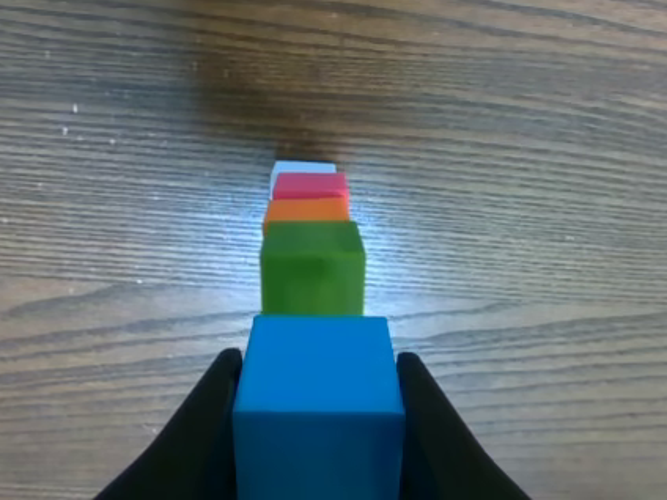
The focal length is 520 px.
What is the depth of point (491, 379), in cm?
25.4
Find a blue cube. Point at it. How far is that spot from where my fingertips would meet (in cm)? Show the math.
Where the fingertips would meet: pixel (316, 380), depth: about 9.9 cm
Blue cube: pixel (320, 412), depth: about 7.3 cm
Forward = object depth - fingertip depth = 7.3 - 9.9 = -2.6 cm
Right of the fingertips: about 0.0 cm
Down from the fingertips: about -0.3 cm
Straight-line distance = sqrt(forward^2 + right^2 + down^2) = sqrt((-2.6)^2 + 0.0^2 + (-0.3)^2) = 2.6 cm
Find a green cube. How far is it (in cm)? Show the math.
Pixel: (312, 249)
Opposite edges: (261, 268), (364, 268)
Span in pixels = 364 - 261 = 103 px
Physical span: about 2.6 cm
Depth = focal length * physical span / span in pixels = 520 * 2.6 / 103 = 13.1 cm
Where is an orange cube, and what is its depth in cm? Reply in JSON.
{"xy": [329, 208], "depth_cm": 15.8}
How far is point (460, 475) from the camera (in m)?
0.061
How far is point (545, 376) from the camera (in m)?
0.254
